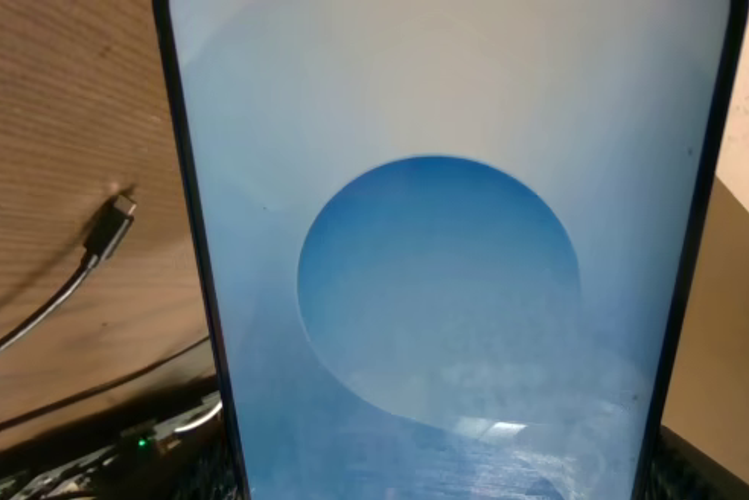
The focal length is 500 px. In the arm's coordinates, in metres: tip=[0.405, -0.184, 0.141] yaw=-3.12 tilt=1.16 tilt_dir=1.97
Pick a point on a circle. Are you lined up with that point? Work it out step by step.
Circle: pixel (440, 275)
Going straight down, the gripper lands at: (438, 450)
Offset right in the picture ~ 0.021 m
Offset up in the picture ~ 0.024 m
Picture right, in the arm's axes = (cos(yaw), sin(yaw)) = (cos(-3.12), sin(-3.12)) = (-1.000, -0.022)
Picture up, in the arm's axes = (-sin(yaw), cos(yaw)) = (0.022, -1.000)
Move = offset right * picture right + offset up * picture up = 0.021 * (-1.000, -0.022) + 0.024 * (0.022, -1.000) = (-0.020, -0.024) m
Target = tip + move = (0.405, -0.184) + (-0.020, -0.024) = (0.385, -0.208) m
Length of the move = sqrt((-0.020)**2 + (-0.024)**2) = 0.031 m
Lined up (within 0.02 m)? 0.031 >= 0.02, so no
